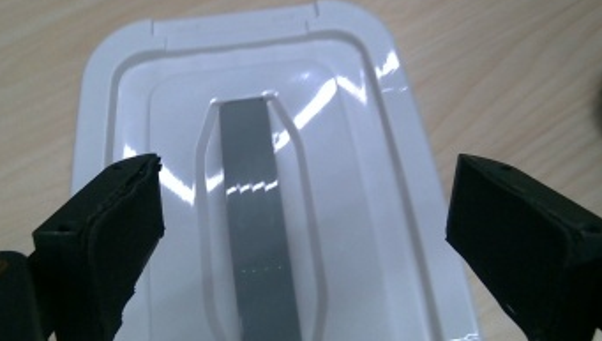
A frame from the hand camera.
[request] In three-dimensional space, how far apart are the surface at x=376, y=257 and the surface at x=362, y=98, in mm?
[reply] 80 millimeters
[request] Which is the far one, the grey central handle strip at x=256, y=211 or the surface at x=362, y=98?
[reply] the surface at x=362, y=98
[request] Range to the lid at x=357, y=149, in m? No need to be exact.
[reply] 0.19 meters
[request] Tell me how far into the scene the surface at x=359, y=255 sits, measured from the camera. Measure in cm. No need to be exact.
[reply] 17 centimeters
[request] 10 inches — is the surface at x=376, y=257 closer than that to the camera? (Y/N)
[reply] Y
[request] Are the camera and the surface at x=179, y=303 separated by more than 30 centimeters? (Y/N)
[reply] N
